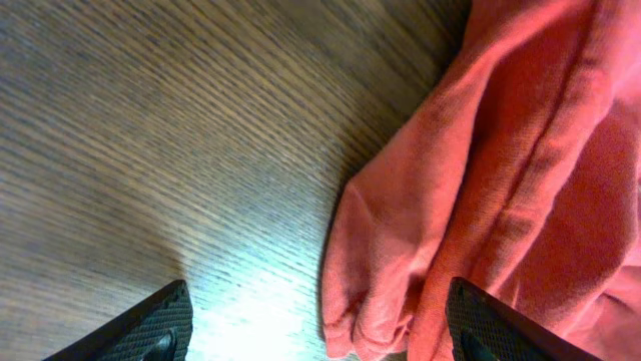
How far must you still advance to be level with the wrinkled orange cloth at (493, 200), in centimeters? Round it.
1 centimeter
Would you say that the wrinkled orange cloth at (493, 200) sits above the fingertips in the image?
yes
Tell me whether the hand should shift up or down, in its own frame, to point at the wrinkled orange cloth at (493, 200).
up
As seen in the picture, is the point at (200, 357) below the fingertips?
yes
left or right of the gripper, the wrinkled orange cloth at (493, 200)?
right
